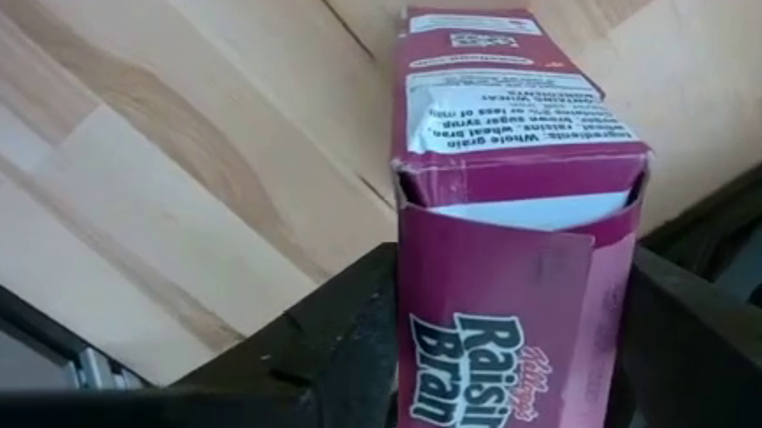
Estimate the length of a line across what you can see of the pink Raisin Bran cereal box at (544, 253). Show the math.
Actual span ≈ 3.6 cm
Endpoints: (401, 250), (631, 255)
Span in pixels = √((631 - 401)² + (255 - 250)²) = 230 px
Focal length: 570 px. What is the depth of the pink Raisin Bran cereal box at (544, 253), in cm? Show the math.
Depth = focal length · actual span / span in pixels = 570 · 3.6 / 230 = 8.9 cm
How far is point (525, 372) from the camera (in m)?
0.09
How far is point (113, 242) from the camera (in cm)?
22.7
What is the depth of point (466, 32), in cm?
14.7
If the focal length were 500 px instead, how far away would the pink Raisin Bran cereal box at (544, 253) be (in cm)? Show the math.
Depth = focal length · actual span / span in pixels = 500 · 3.6 / 230 = 7.8 cm
